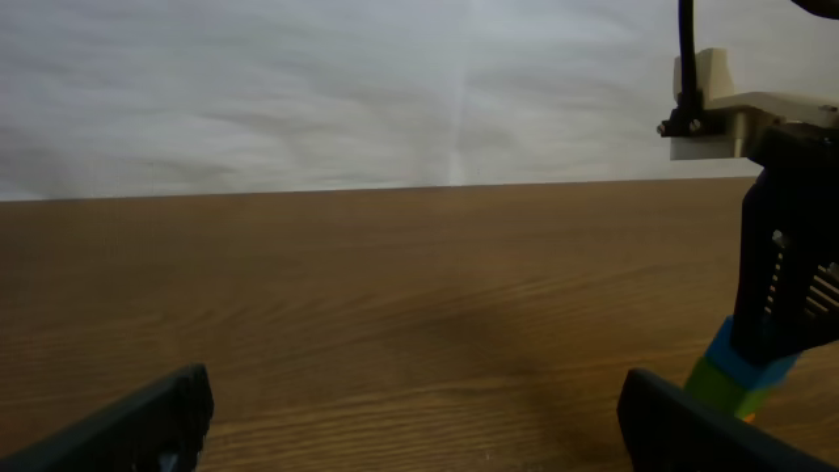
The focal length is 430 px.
gripper advance to level with the blue cube @ (746, 371) (inches) = 4.0
